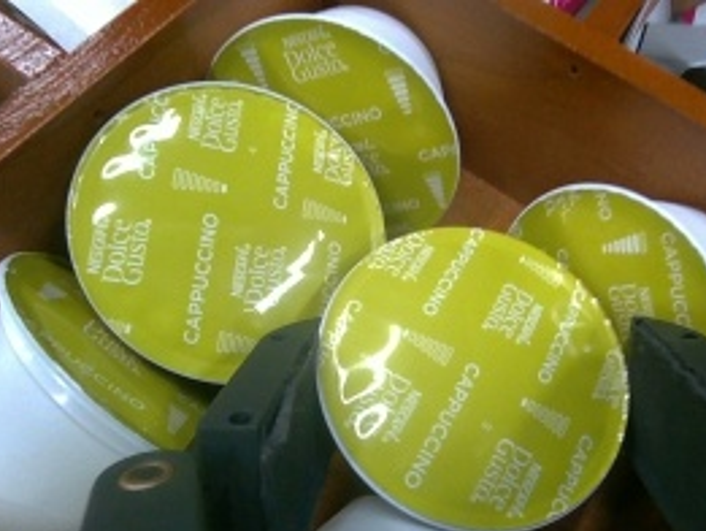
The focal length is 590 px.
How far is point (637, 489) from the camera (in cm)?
12.7
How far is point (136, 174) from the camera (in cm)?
9.4
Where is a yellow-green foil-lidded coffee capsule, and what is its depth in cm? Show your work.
Location: (474, 391)
Edges: (320, 381), (626, 381)
Apparent size = 626 - 320 = 306 px
Physical size ≈ 4.3 cm
Distance = focal length · physical size / apparent size = 590 · 4.3 / 306 = 8.3 cm
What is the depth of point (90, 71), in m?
0.09
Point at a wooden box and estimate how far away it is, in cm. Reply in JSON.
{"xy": [572, 112], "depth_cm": 12.1}
